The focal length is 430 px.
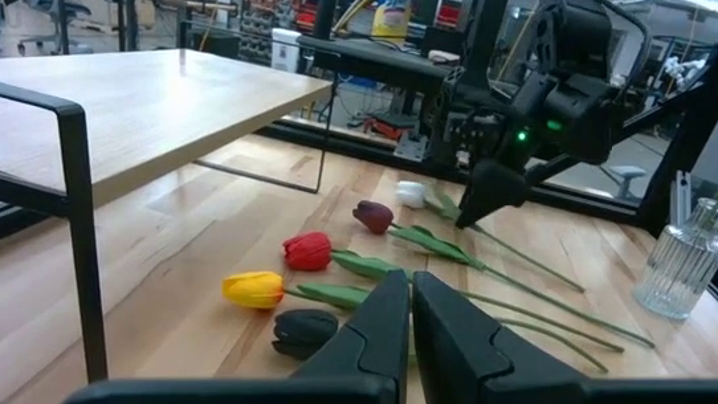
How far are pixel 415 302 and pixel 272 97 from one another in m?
0.348

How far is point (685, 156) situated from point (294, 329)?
73.3 centimetres

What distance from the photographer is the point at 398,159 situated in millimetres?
750

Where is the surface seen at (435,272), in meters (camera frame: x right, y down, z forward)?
(0.084, 0.077, 0.466)

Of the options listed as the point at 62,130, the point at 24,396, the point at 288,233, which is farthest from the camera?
the point at 288,233

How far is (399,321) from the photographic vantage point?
75mm

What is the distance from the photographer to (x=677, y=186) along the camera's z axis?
0.666 m

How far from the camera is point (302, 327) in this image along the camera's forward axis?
0.303 m

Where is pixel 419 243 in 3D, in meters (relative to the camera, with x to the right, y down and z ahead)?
(0.071, 0.048, 0.501)

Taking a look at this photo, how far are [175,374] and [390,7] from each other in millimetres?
1312

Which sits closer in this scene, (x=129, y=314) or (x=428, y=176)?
(x=129, y=314)

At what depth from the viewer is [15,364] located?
0.846ft

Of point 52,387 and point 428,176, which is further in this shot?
point 428,176

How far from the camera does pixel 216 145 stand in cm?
27.5

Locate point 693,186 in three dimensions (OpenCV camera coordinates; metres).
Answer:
(0.548, -0.026, 0.680)

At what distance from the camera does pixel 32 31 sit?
11.122ft

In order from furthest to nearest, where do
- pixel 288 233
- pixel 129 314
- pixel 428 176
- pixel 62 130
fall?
pixel 428 176 → pixel 288 233 → pixel 129 314 → pixel 62 130

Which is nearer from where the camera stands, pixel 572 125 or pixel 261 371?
pixel 261 371

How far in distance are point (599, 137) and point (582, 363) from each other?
8.18 inches

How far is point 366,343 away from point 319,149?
0.706 metres

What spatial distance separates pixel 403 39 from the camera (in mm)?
1382

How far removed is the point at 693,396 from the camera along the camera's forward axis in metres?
0.033

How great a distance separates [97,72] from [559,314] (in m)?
0.487
